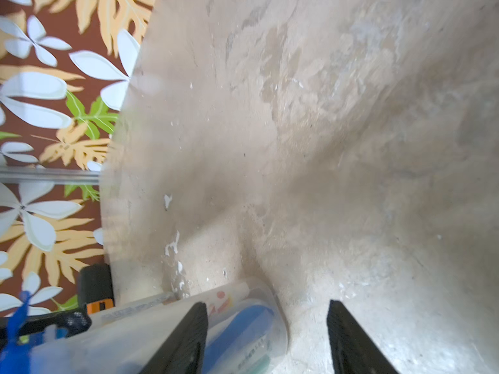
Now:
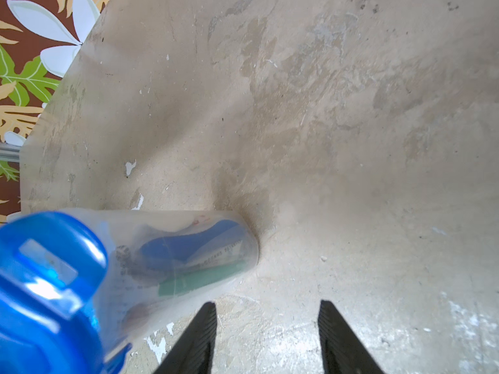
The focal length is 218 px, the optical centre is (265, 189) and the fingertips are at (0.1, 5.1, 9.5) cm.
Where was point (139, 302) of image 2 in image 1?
out of view
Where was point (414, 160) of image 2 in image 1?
out of view
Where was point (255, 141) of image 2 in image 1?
[281, 184]
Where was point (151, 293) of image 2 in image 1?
out of view
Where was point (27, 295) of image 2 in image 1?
out of view
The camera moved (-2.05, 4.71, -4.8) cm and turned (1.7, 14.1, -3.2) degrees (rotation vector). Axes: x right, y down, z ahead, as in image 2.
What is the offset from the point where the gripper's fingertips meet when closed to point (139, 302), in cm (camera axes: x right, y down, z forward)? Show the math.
In image 1: out of view, so can't triangulate
Depth ~ 10.9 cm
Right of the camera ~ -6.3 cm
Down from the camera ~ 5.2 cm
Offset = (right, down, depth) - fingertips = (-6.3, 5.2, 10.9) - (0.1, 5.1, 9.5) = (-6.4, 0.1, 1.4) cm
Is that point where the fingertips would close? no
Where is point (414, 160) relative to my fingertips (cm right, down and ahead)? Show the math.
In image 1: out of view, so can't triangulate
Depth ~ 15.4 cm
Right of the camera ~ 10.6 cm
Down from the camera ~ -1.9 cm
Offset = (right, down, depth) - fingertips = (10.6, -1.9, 15.4) - (0.1, 5.1, 9.5) = (10.5, -7.0, 5.9) cm
Is that point where the fingertips would close? no
